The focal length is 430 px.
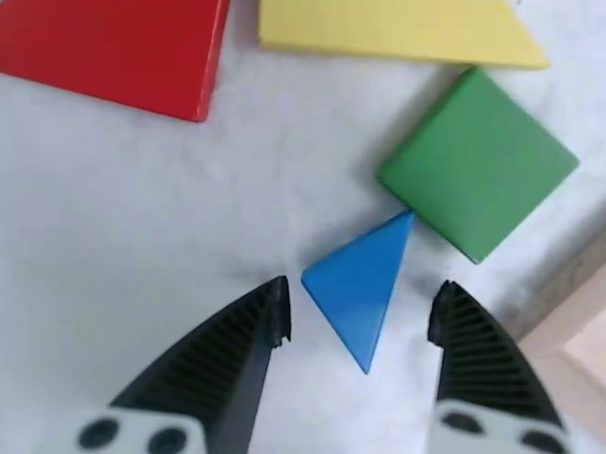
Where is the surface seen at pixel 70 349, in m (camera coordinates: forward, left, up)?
(0.143, 0.076, -0.040)

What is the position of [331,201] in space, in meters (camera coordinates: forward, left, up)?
(0.127, -0.009, 0.008)

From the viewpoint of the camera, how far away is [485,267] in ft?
0.430

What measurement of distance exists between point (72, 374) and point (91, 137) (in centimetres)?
8.0

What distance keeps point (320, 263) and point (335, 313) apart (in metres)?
0.016

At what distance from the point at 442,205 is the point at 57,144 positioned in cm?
11.0

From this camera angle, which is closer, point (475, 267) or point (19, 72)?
point (19, 72)

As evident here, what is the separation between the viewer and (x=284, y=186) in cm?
12.7

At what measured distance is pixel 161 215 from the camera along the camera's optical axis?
0.427ft

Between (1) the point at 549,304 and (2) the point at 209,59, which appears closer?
(2) the point at 209,59

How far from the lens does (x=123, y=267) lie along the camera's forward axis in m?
0.135

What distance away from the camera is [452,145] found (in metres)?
0.117

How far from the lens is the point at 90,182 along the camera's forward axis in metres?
0.127

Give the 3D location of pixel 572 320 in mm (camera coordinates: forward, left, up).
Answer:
(130, -82, -29)

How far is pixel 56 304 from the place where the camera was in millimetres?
139

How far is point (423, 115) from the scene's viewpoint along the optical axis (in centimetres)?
12.0

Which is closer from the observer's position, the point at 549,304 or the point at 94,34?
the point at 94,34

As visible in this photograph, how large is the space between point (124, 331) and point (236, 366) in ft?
0.208

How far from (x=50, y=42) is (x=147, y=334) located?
0.088 m

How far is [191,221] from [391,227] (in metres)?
0.060

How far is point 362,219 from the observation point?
5.06 inches
